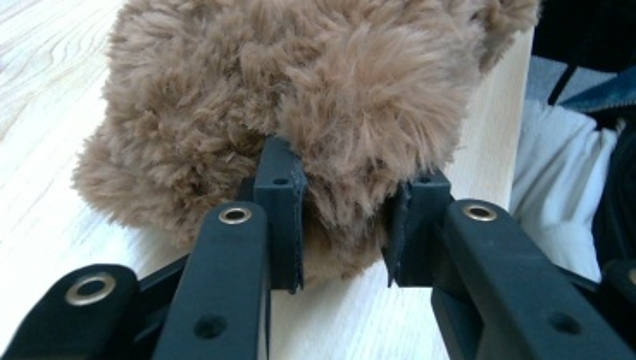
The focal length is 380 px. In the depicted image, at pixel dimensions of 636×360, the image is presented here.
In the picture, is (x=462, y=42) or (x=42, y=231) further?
(x=42, y=231)

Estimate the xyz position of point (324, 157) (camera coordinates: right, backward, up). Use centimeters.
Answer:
(0.2, -9.1, 0.5)

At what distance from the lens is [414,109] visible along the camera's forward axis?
0.090 metres

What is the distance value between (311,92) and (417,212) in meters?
0.039

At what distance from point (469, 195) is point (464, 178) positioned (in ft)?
0.037

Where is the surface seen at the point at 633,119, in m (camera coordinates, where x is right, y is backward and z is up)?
(0.273, -0.323, 0.052)

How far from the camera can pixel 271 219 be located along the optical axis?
8.1 cm

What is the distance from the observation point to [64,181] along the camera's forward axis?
0.580ft

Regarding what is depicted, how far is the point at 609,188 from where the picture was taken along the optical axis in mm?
265

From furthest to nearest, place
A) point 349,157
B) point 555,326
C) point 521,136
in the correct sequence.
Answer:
point 521,136
point 349,157
point 555,326

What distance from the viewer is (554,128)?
33.4 cm

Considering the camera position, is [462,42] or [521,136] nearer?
[462,42]

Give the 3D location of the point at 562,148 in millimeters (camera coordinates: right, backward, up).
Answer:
(208, -318, 27)

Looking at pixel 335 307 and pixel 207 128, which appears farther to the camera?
pixel 335 307

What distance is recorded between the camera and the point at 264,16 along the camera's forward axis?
9.8 cm

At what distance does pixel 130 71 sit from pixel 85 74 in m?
0.145

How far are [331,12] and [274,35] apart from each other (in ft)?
0.053

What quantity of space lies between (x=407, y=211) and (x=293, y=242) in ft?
0.087

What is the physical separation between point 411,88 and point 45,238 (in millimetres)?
164

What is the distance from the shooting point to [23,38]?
23.0cm

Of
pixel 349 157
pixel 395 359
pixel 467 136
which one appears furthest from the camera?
pixel 467 136

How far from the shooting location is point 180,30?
10.2 centimetres

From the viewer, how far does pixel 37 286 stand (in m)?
0.149
